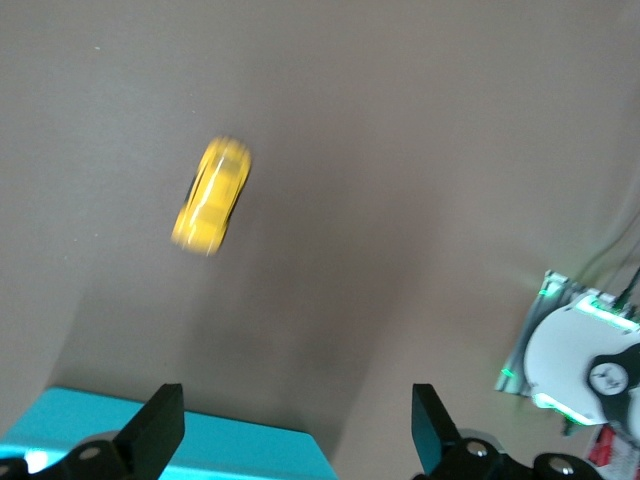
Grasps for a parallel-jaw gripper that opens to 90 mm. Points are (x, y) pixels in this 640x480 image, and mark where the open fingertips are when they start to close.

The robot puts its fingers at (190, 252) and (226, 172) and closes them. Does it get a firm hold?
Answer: No

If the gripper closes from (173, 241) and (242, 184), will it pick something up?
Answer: No

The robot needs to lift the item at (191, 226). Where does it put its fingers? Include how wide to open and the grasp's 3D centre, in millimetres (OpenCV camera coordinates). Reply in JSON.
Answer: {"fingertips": [[180, 184], [244, 209]], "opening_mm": 67, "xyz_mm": [-110, -48, 390]}

